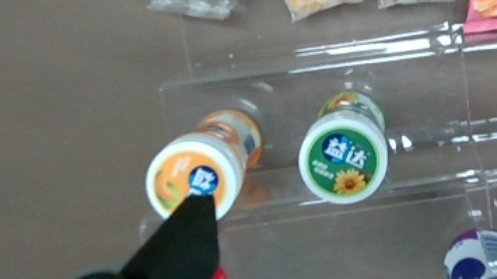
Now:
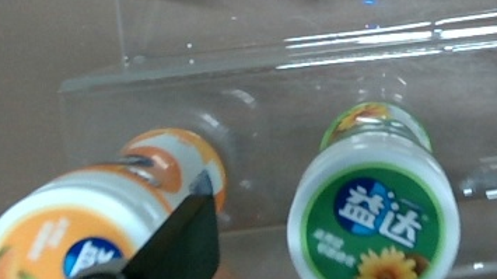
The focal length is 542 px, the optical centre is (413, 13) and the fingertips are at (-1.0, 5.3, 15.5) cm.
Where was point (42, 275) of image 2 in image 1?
[179, 184]
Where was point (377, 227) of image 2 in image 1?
[344, 159]
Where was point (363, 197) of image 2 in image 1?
[336, 143]
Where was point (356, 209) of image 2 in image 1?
[333, 150]
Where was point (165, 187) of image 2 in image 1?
[232, 141]
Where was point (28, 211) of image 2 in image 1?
[169, 153]
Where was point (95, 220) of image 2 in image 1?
[202, 157]
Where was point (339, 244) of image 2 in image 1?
[325, 167]
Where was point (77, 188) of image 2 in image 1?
[191, 141]
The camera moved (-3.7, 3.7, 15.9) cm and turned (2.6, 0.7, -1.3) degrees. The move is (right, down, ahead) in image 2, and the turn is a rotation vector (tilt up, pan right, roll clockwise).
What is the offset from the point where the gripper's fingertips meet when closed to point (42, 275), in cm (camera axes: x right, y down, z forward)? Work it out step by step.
Match in image 1: (179, 184)
Lens distortion: small
With the camera's turn undone = (179, 184) rotated by (-2.6, -0.7, 1.3) degrees = (163, 207)
Shift in x = 163 - 42 = 121 px
Pixels from centre = 163 - 413 = -250 px
Depth = (focal length * move right - pixels from centre * move ahead) / shift = (542 * (-3.7) - (-250) * 15.9) / 121 = (-2005.4 - (-3975)) / 121 = 1969.6 / 121 = 16.3 cm
Right of the camera: about -11.3 cm
Down from the camera: about 8.0 cm
From the fingertips = (right, down, depth) - fingertips = (-11.3, 8.0, 16.3) - (-1.0, 5.3, 15.5) = (-10.3, 2.7, 0.8) cm
Between the fingers? no
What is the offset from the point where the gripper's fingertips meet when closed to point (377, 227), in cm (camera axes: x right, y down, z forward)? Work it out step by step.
Match in image 1: (344, 159)
Lens distortion: small
With the camera's turn undone = (344, 159) rotated by (-2.6, -0.7, 1.3) degrees = (333, 184)
Shift in x = 333 - 377 = -44 px
Pixels from centre = 333 - 413 = -80 px
Depth = (focal length * move right - pixels from centre * move ahead) / shift = (542 * (-3.7) - (-80) * 15.9) / (-44) = (-2005.4 - (-1272)) / (-44) = -733.4 / (-44) = 16.7 cm
Right of the camera = (x - centre x) * depth / focal length = (377 - 413) * 16.7 / 542 = -1.1 cm
Down from the camera = (y - centre y) * depth / focal length = (227 - 13) * 16.7 / 542 = 6.6 cm
From the fingertips = (right, down, depth) - fingertips = (-1.1, 6.6, 16.7) - (-1.0, 5.3, 15.5) = (-0.1, 1.3, 1.2) cm
Between the fingers? maybe
